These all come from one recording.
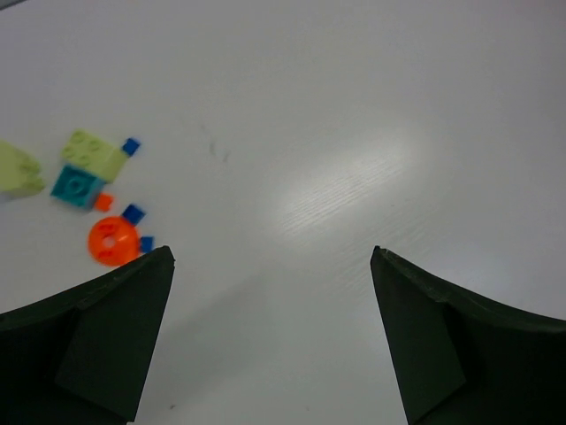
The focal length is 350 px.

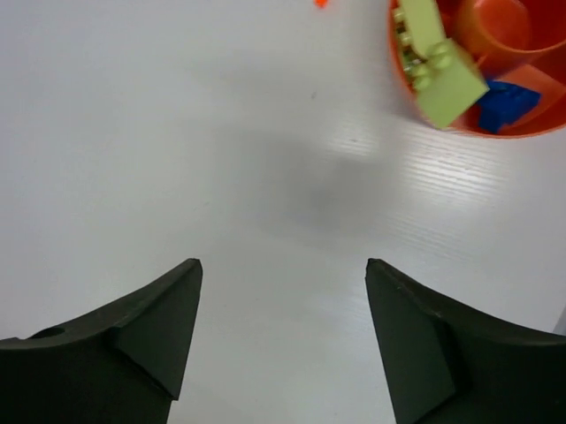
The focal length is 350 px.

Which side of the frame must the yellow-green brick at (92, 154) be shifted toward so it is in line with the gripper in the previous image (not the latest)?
Right.
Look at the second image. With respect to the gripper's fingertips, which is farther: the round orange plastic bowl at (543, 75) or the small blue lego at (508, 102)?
The round orange plastic bowl.
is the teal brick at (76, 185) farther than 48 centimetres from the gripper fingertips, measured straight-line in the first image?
No.
